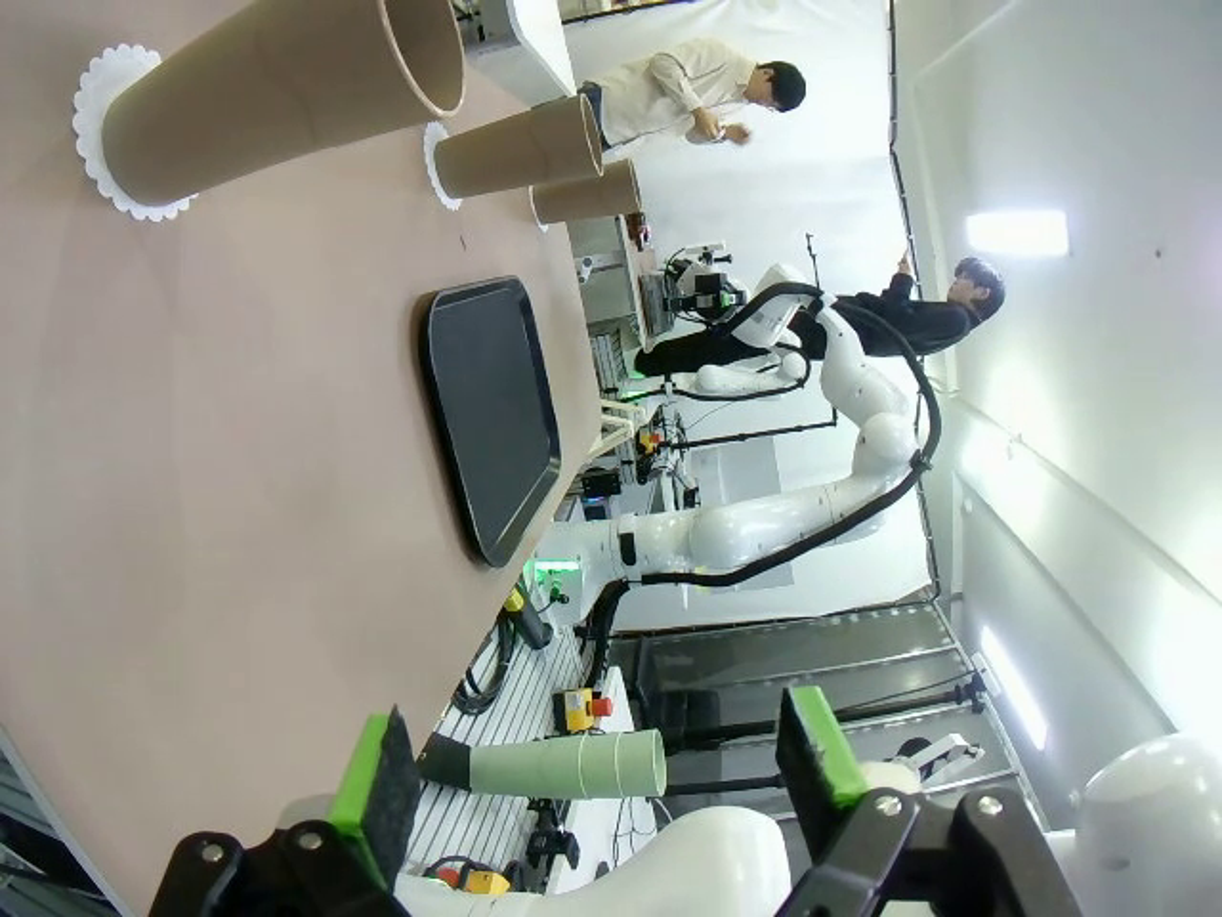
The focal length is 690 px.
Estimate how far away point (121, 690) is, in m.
0.217
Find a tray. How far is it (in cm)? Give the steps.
Pixel: (482, 354)
Edges: (466, 287), (521, 541)
Span in pixels = sqrt((521 - 466)**2 + (541 - 287)**2) = 260 px
Actual span ~ 27.3 cm
Distance from the camera = focal length * actual span / span in pixels = 690 * 27.3 / 260 = 72.5 cm
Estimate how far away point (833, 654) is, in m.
3.411
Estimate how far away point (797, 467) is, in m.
2.974
